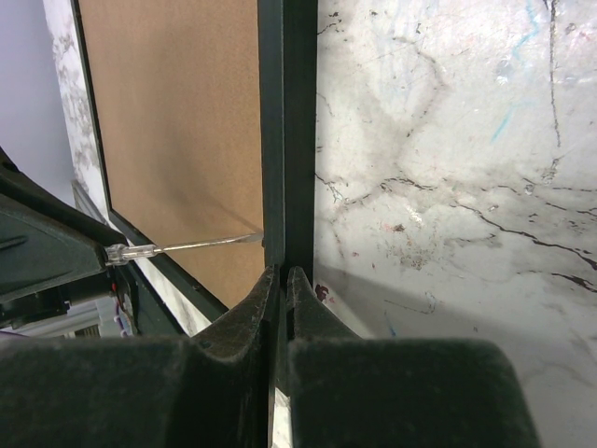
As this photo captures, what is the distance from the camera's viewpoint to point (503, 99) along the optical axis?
0.280ft

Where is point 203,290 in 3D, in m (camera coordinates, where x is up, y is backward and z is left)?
(-0.042, -0.241, 0.064)

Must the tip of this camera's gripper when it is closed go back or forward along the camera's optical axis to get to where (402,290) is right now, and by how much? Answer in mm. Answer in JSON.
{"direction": "back", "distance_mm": 28}

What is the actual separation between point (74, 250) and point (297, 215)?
10.2cm

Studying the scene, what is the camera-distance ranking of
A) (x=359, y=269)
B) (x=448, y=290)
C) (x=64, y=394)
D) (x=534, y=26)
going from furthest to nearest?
(x=359, y=269) → (x=448, y=290) → (x=534, y=26) → (x=64, y=394)

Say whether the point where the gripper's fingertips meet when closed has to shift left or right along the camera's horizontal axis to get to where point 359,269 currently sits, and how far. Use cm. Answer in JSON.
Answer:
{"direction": "right", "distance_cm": 2.7}

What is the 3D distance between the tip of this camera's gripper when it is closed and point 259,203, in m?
0.036

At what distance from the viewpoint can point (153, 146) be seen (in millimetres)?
258

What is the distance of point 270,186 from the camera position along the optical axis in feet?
0.469

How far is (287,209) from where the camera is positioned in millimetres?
140

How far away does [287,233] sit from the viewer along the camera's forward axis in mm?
144

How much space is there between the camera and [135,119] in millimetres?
277

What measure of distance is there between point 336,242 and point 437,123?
0.059 meters

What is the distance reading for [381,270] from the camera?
127 mm

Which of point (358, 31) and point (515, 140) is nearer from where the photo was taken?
point (515, 140)

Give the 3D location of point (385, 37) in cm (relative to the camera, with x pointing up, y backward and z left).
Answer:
(5.5, -10.7, -2.5)

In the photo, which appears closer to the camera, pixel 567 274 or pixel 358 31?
pixel 567 274

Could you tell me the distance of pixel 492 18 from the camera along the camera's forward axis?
84 mm

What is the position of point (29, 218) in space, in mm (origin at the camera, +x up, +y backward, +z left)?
(3, -159, 120)

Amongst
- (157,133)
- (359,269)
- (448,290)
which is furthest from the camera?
(157,133)

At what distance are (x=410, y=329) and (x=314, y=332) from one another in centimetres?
5.4

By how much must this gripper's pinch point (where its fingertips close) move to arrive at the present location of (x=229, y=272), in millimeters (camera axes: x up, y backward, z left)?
(-6, -55, 34)

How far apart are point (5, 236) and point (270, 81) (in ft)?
0.450

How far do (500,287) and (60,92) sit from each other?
75.4 centimetres

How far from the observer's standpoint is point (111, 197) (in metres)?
0.398

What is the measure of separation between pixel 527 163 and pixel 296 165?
2.99 inches

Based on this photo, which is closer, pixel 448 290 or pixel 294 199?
pixel 448 290
